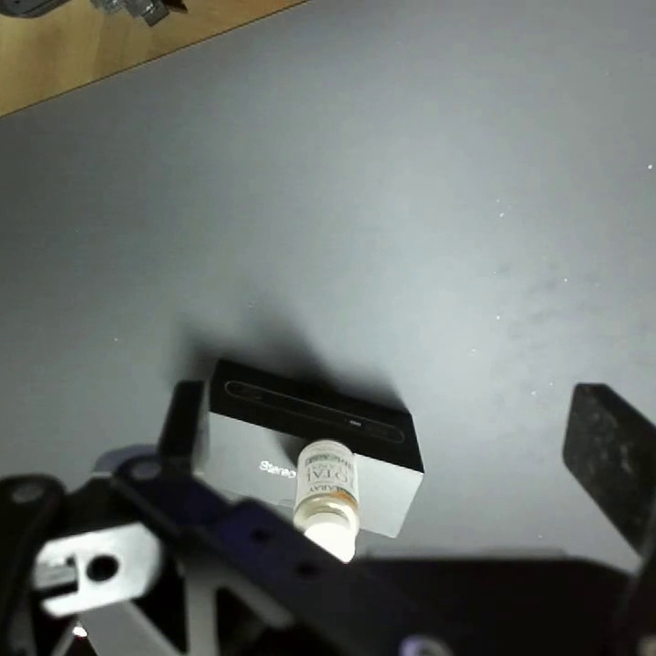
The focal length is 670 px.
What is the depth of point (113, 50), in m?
1.30
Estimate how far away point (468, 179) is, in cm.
57.4
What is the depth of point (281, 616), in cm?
7.9
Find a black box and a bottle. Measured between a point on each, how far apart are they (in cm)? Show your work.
Black box: pixel (313, 410), depth: about 61.6 cm
Bottle: pixel (327, 483), depth: about 50.5 cm
Difference in the image plane: about 4.2 cm
Depth difference = 61.6 - 50.5 = 11.1 cm
Distance = sqrt(difference in the image plane^2 + depth difference^2) = sqrt(4.2^2 + 11.1^2) = 11.9 cm
